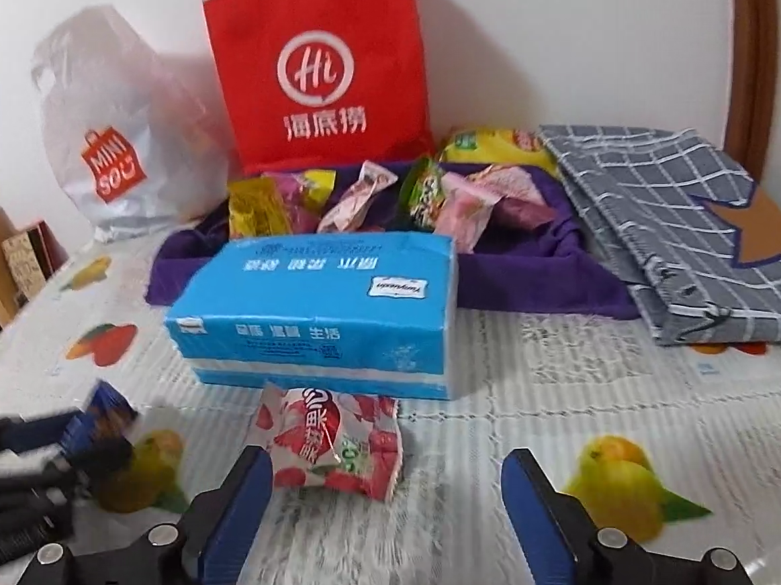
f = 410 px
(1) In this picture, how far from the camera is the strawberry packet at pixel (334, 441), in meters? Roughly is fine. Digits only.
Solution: 0.18
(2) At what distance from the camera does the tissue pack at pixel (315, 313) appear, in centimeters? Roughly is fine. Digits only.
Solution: 19
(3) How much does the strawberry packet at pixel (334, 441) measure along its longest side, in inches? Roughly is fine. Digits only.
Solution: 3
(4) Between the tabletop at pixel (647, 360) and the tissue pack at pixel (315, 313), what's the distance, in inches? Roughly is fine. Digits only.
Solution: 8
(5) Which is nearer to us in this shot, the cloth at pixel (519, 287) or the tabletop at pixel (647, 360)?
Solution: tabletop
